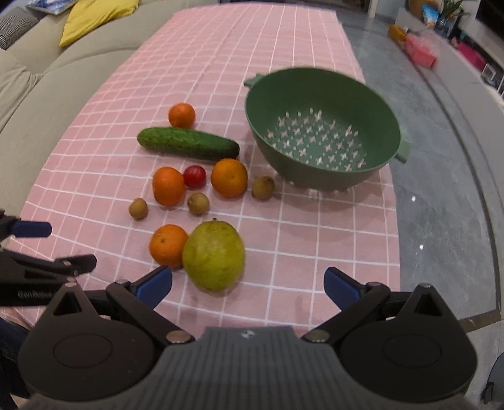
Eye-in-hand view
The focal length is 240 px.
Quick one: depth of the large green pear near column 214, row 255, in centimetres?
The camera is 20.0cm from the large green pear near column 214, row 255.
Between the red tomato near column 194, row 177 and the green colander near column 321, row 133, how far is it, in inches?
7.8in
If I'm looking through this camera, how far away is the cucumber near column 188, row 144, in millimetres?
It's roughly 293mm from the lens.
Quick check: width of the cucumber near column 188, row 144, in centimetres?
Close to 3.8cm.
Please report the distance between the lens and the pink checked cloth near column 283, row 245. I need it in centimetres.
Close to 26.3cm.
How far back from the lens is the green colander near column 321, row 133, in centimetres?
The green colander near column 321, row 133 sits about 33.2cm away.
